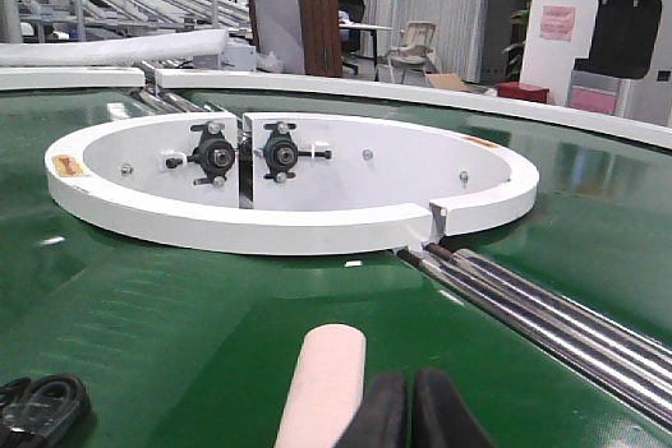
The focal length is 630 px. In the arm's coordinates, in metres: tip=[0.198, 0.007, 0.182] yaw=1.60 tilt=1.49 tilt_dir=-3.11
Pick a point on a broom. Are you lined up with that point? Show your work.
Broom: pixel (318, 396)
Where the gripper would land if lowered straight down: below the picture
Offset right in the picture ≈ -0.033 m
Offset up in the picture ≈ 0.165 m
Picture right, in the arm's axes = (cos(yaw), sin(yaw)) = (cos(1.60), sin(1.60)) = (-0.029, 1.000)
Picture up, in the arm's axes = (-sin(yaw), cos(yaw)) = (-1.000, -0.029)
Move = offset right * picture right + offset up * picture up = -0.033 * (-0.029, 1.000) + 0.165 * (-1.000, -0.029) = (-0.164, -0.038) m
New position = tip + move = (0.198, 0.007) + (-0.164, -0.038) = (0.034, -0.031) m
Length of the move = sqrt((-0.164)^2 + (-0.038)^2) = 0.168 m
Lined up (within 0.02 m)? 0.168 >= 0.02, so no
